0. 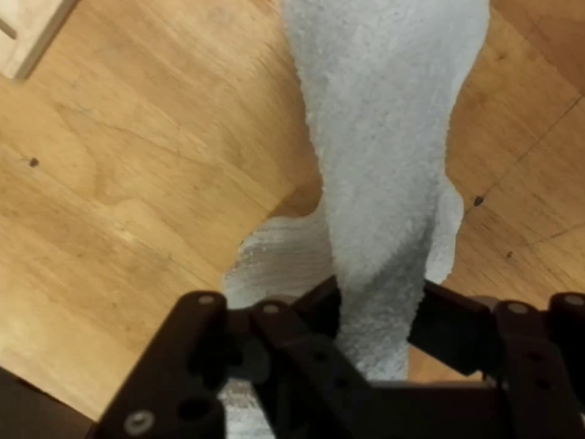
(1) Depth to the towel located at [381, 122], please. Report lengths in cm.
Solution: 12.4
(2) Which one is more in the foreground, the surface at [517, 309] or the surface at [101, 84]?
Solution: surface at [517, 309]
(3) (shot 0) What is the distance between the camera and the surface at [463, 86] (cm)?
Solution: 25.1
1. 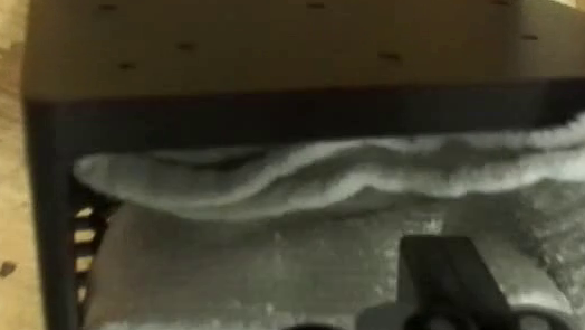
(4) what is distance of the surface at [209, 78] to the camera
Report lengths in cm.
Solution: 14.0
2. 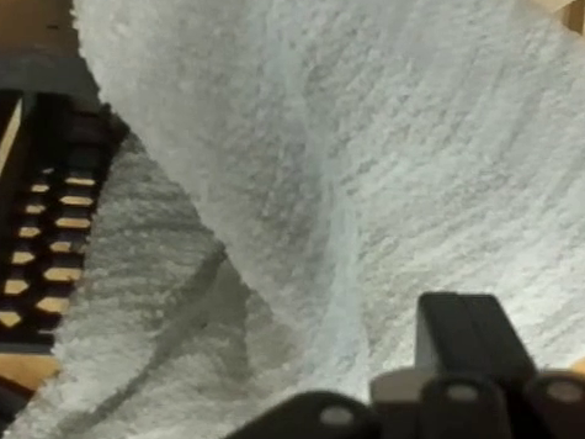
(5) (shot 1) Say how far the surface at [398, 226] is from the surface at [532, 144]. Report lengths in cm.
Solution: 3.8
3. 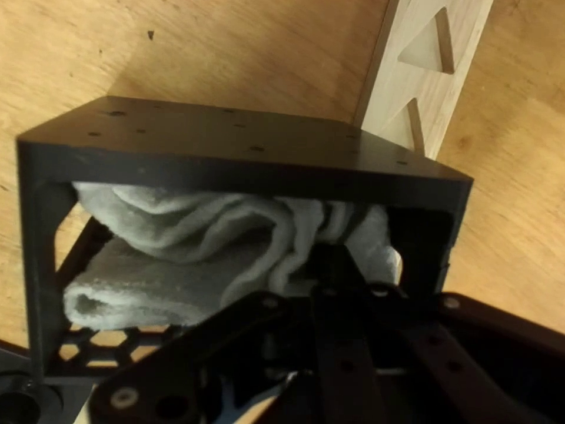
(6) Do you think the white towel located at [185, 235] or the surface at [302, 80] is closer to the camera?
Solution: white towel located at [185, 235]
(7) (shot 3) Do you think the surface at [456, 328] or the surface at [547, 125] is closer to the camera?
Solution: surface at [456, 328]
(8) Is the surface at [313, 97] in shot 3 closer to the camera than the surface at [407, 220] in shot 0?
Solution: nope
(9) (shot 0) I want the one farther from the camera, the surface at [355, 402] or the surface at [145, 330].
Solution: surface at [145, 330]
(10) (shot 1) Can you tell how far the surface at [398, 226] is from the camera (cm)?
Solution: 17.9
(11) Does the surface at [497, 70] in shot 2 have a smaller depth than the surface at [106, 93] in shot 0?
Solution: yep
